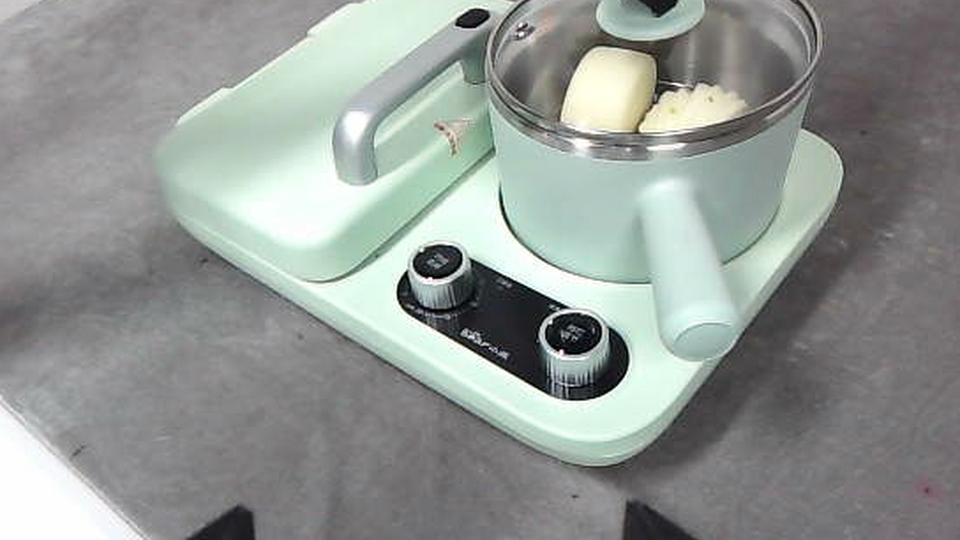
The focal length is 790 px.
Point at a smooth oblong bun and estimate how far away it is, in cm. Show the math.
Position in the image: (609, 94)
Edges: (570, 81), (652, 99)
Size in the image = √((652 − 570)² + (99 − 81)²) = 84 px
Real size ≈ 4.3 cm
Distance = focal length × real size / size in the image = 790 × 4.3 / 84 = 40.4 cm
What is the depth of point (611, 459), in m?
0.371
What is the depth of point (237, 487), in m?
0.433
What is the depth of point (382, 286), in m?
0.435
